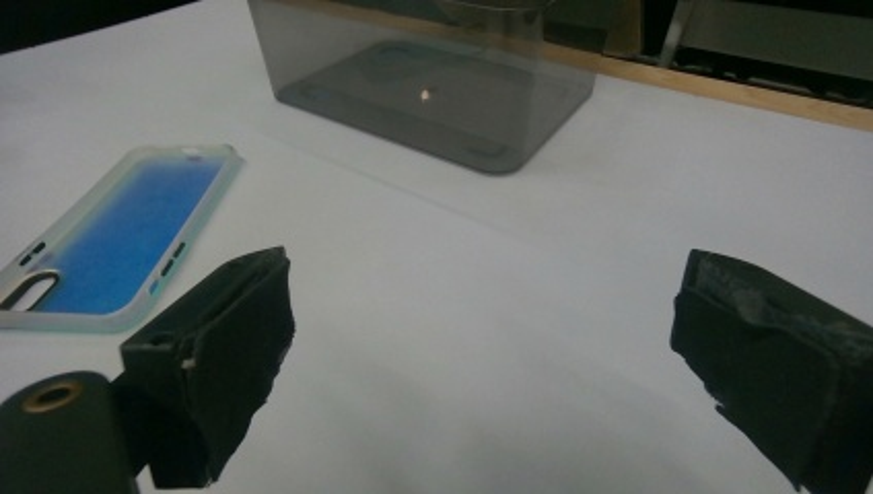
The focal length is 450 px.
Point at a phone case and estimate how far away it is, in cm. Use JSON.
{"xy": [83, 283], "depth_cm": 22.0}
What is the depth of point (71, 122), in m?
0.344
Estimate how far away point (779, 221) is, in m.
0.248
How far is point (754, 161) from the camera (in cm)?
29.1
